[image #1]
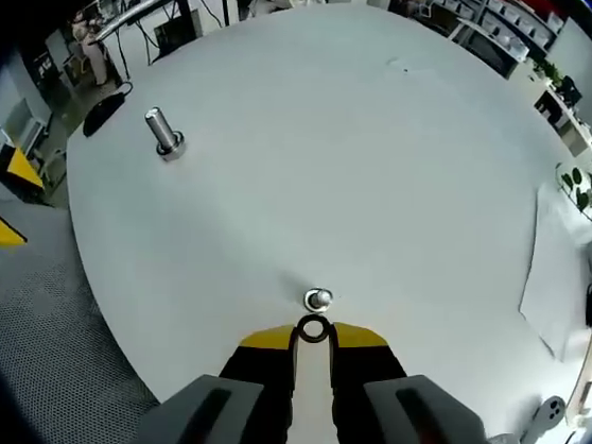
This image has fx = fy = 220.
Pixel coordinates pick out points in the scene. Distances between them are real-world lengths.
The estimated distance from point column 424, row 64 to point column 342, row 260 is forty-eight centimetres.
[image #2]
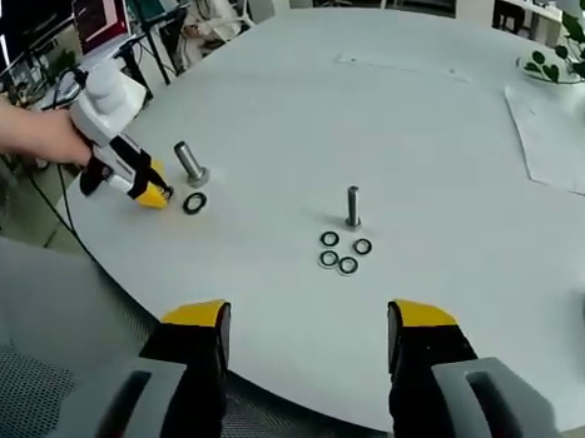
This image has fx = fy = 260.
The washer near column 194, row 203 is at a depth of thirty-four centimetres.
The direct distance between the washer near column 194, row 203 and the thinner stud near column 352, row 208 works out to twenty-one centimetres.
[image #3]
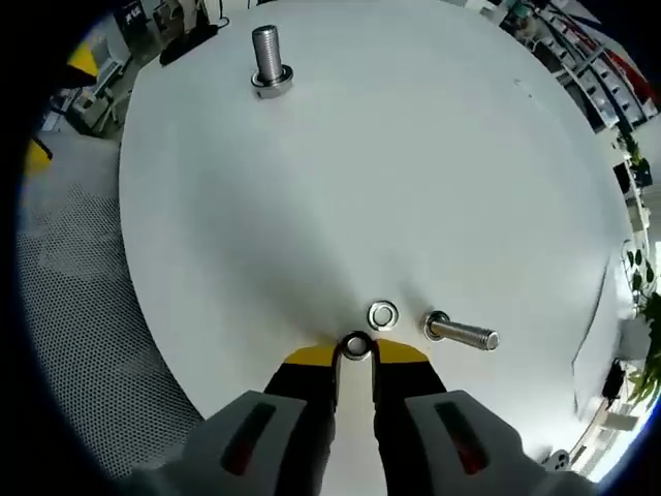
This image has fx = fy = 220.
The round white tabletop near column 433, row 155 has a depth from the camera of fifteen centimetres.
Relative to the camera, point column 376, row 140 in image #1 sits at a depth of twenty-four centimetres.
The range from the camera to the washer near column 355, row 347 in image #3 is twelve centimetres.
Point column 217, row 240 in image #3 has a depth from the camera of thirteen centimetres.
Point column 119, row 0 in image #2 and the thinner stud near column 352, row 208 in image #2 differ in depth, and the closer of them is the thinner stud near column 352, row 208 in image #2.
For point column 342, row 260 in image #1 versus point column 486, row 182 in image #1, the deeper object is point column 486, row 182 in image #1.
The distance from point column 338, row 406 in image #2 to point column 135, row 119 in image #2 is sixty-nine centimetres.
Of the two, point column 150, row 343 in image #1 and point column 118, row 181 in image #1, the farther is point column 118, row 181 in image #1.
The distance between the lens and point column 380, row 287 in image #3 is thirteen centimetres.
